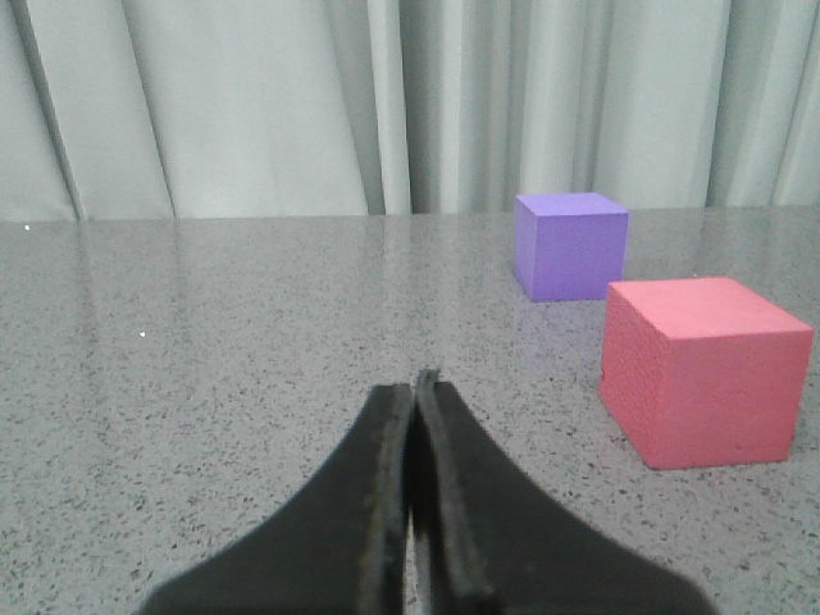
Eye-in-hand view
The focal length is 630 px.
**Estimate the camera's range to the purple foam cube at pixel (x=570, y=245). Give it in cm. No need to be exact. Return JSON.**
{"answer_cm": 41}

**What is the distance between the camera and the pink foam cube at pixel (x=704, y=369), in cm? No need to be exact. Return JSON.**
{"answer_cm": 24}

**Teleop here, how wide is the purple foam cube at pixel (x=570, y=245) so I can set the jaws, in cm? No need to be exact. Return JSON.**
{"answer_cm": 8}

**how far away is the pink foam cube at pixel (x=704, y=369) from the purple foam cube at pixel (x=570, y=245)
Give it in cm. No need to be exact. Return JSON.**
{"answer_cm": 18}

